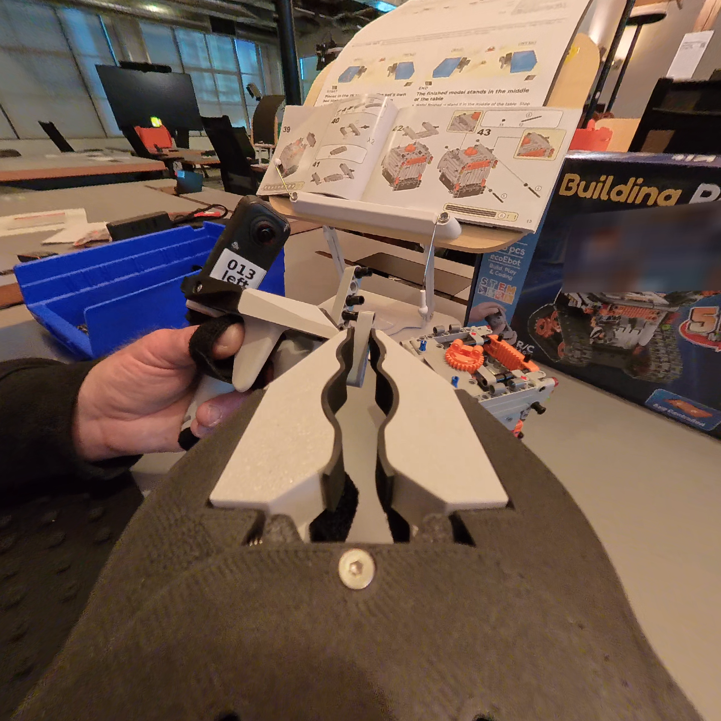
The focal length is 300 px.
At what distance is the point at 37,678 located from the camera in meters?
0.16

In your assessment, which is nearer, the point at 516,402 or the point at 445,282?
the point at 516,402

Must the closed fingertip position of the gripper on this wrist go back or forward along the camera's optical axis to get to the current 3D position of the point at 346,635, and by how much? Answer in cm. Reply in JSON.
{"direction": "back", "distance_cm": 11.0}

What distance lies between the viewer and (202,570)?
0.05 meters

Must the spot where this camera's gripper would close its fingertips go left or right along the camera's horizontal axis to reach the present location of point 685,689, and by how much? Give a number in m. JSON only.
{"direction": "right", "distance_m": 0.178}

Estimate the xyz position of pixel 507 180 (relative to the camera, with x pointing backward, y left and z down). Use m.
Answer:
(-0.286, -0.138, -0.170)

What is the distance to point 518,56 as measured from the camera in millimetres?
308

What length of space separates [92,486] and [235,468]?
10.34 inches

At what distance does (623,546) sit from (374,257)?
2.114 ft

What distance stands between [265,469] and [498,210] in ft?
1.01

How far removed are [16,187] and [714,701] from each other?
214.6cm

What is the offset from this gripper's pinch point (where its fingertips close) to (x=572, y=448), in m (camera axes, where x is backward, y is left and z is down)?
(-0.139, -0.204, 0.100)

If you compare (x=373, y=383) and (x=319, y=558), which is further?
(x=373, y=383)

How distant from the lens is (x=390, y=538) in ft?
0.75

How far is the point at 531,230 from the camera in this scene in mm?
267

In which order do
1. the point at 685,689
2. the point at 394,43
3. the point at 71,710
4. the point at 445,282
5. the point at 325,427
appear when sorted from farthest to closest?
the point at 445,282, the point at 394,43, the point at 685,689, the point at 325,427, the point at 71,710

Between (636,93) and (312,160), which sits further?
(636,93)

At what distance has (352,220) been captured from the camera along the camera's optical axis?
349mm

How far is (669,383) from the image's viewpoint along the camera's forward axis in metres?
0.30

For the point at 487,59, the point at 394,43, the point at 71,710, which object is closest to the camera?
the point at 71,710

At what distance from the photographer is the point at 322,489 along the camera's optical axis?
70 millimetres

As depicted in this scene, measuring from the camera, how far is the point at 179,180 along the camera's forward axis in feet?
4.33

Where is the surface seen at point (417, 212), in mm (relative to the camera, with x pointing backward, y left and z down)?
(-298, -56, -146)

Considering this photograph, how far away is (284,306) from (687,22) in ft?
22.69

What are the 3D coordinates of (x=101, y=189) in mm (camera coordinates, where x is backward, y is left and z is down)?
(-1283, 1096, -725)

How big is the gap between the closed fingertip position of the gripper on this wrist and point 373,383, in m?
0.22

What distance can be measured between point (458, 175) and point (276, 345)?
0.828 ft
